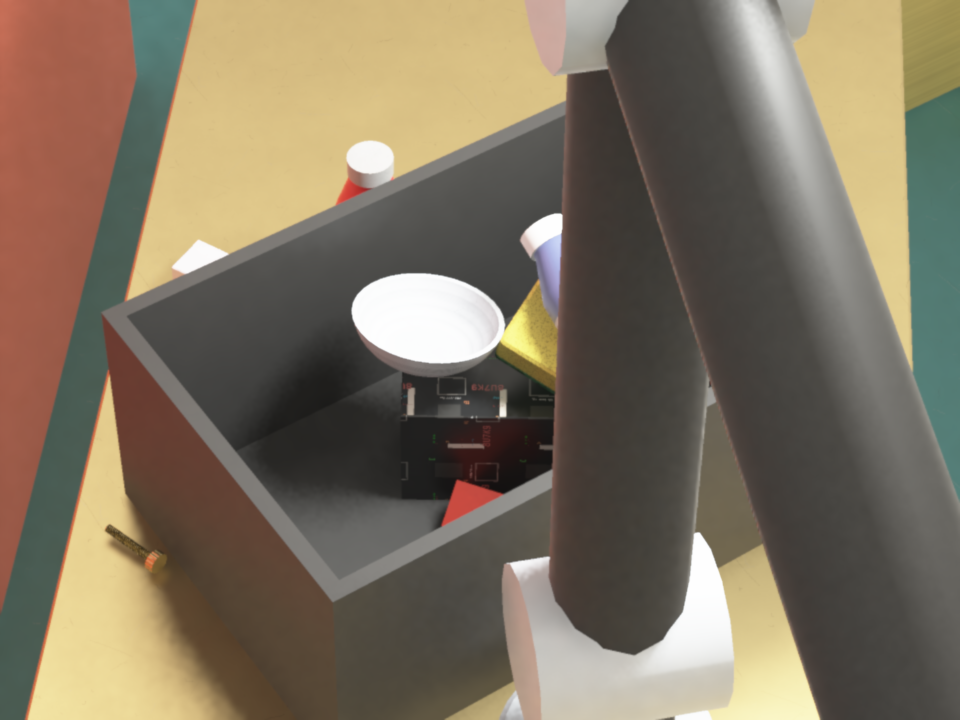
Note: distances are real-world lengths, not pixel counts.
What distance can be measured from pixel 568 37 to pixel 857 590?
0.902 feet

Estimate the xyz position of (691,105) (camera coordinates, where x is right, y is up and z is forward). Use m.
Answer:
(0.085, 0.102, 1.093)

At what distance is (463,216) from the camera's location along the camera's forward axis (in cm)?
175.3

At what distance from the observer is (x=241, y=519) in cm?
156.0

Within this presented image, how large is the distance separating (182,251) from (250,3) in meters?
0.268

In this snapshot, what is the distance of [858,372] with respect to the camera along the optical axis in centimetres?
103.5

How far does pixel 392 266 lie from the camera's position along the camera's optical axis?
174.3 cm

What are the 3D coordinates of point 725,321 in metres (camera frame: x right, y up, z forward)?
(0.096, 0.015, 1.061)

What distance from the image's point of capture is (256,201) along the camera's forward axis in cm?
193.2

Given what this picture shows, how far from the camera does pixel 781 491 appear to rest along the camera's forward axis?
102.8 centimetres

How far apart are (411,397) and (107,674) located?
0.252 metres

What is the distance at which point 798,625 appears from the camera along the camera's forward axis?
40.14 inches

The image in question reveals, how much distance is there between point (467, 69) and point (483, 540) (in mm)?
591

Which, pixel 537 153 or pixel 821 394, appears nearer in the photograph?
pixel 821 394

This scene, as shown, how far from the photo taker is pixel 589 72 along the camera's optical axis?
119.0 centimetres

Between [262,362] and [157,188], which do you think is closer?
[262,362]

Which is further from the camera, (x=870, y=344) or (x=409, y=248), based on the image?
(x=409, y=248)
